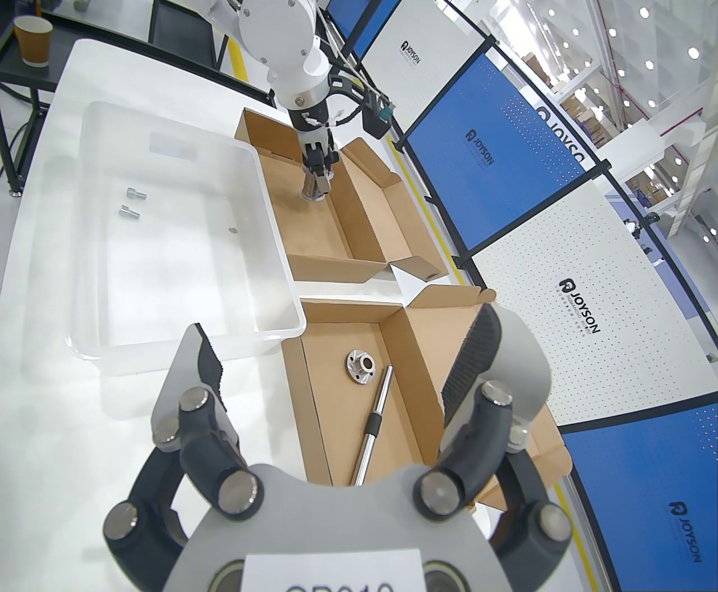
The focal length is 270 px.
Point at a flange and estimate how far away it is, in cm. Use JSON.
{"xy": [360, 367], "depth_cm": 41.1}
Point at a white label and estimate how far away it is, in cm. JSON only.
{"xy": [337, 571], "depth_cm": 4.6}
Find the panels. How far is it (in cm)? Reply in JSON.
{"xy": [538, 269], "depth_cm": 188.6}
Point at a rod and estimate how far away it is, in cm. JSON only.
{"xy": [376, 418], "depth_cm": 37.7}
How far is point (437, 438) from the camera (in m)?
0.380
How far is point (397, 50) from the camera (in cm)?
242.1
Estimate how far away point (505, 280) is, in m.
2.060
